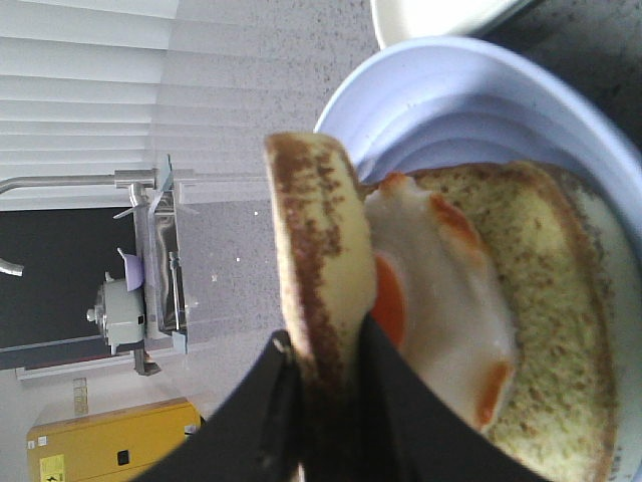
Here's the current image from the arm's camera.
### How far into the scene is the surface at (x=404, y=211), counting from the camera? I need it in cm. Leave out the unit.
16.4

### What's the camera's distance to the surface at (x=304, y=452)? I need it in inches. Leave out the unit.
3.8

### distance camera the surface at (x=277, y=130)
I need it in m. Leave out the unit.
0.376

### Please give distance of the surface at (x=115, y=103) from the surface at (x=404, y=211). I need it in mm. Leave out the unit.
1053

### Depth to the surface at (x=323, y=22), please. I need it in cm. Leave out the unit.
29.3

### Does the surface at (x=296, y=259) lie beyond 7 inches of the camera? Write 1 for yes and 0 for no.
0

